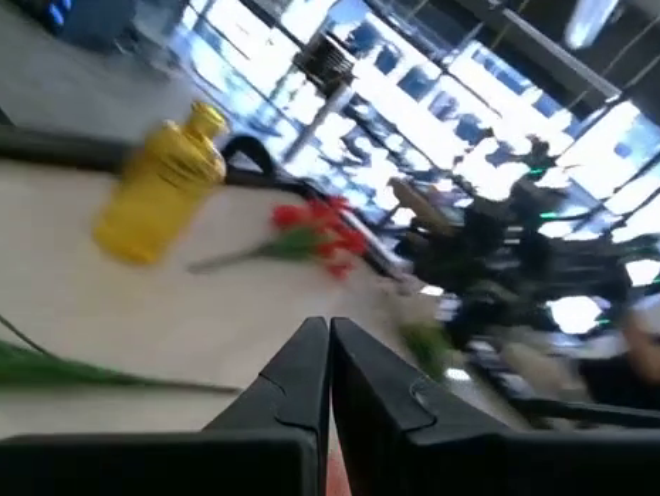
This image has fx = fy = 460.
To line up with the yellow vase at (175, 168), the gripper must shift left.
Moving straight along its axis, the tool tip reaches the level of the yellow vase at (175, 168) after 9.4 in.
